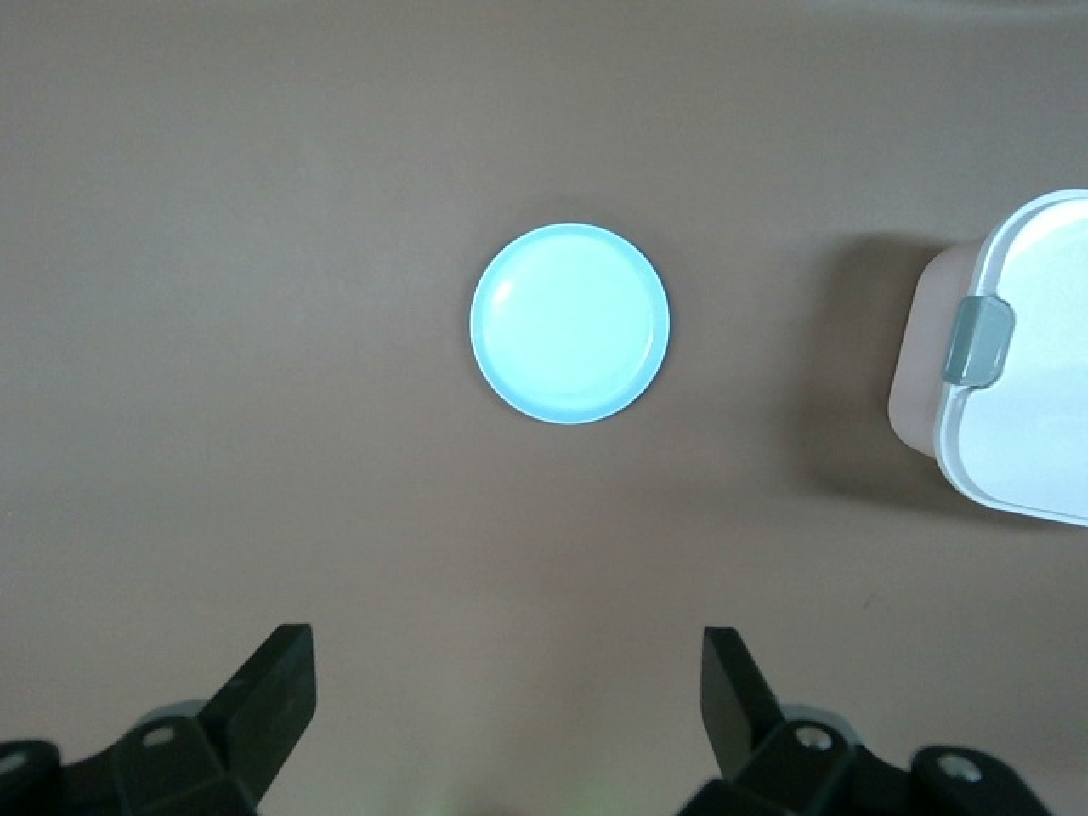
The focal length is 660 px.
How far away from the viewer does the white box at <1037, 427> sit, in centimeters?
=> ~48.5 cm
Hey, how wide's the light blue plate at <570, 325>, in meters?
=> ~0.188 m
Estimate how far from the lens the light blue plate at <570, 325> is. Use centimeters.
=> ~62.6 cm
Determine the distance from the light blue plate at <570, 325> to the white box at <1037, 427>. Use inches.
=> ~15.1 in
